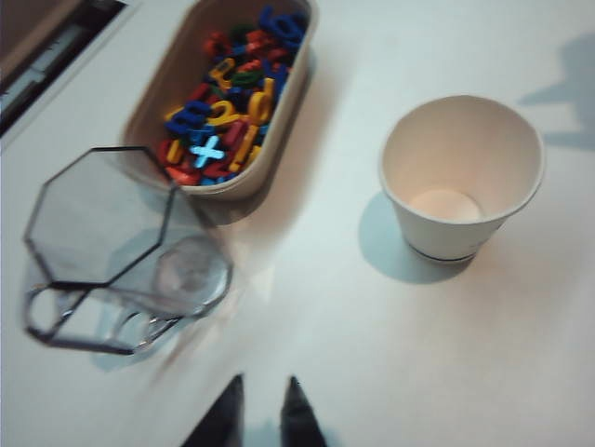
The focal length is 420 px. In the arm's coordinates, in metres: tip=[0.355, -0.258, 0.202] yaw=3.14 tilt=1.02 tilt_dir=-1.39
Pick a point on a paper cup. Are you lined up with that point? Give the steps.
Paper cup: at (460, 177)
Going straight down, the gripper lands at: (368, 428)
Gap right in the picture ≈ 0.069 m
Gap up in the picture ≈ 0.141 m
Picture right, in the arm's axes = (cos(yaw), sin(yaw)) = (cos(3.14), sin(3.14)) = (-1.000, 0.002)
Picture up, in the arm's axes = (-sin(yaw), cos(yaw)) = (-0.002, -1.000)
Move = gap right × picture right + gap up × picture up = 0.069 × (-1.000, 0.002) + 0.141 × (-0.002, -1.000) = (-0.069, -0.141) m
New position = tip + move = (0.355, -0.258) + (-0.069, -0.141) = (0.286, -0.399) m
Distance to move = √((-0.069)² + (-0.141)²) = 0.157 m
Lined up (within 0.02 m)? 0.157 ≥ 0.02, so no
